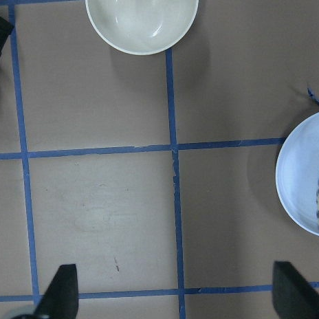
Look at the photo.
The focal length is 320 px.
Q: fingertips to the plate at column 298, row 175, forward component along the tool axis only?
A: 34.6 centimetres.
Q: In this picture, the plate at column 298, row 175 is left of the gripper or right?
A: Right.
